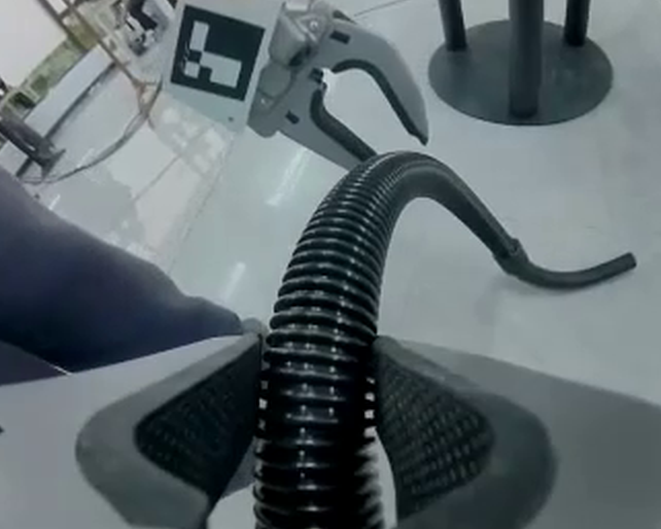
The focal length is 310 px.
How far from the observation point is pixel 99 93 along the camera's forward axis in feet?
8.774

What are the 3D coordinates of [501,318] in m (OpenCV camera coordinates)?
(0.309, 0.107, 0.546)

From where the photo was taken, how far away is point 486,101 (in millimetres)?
722

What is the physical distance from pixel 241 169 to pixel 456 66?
0.783 meters

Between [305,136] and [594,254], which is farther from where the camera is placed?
[594,254]

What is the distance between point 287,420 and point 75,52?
16.572ft

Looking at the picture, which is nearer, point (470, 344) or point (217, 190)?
point (470, 344)

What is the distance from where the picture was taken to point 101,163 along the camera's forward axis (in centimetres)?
164.6

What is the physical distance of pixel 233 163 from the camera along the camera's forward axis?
3.350ft

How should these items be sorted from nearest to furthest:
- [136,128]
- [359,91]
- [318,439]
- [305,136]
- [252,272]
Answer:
1. [318,439]
2. [305,136]
3. [252,272]
4. [359,91]
5. [136,128]

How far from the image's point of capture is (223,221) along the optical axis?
91.6 centimetres

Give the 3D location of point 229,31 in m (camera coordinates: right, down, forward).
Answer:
(-0.059, -0.130, 0.140)

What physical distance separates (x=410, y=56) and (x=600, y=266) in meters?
0.881

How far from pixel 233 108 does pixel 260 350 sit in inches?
5.85

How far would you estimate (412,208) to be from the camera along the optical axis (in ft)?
2.285

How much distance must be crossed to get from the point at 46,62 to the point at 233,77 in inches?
189.07

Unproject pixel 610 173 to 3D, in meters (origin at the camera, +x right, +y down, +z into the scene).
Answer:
(0.619, -0.163, 0.537)

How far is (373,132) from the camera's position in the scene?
835 millimetres

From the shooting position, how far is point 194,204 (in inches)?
41.03

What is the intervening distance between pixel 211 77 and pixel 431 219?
1.944 feet

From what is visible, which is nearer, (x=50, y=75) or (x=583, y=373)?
(x=583, y=373)

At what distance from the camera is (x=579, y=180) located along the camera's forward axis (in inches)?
22.20

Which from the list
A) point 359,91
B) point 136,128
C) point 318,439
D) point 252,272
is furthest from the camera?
point 136,128
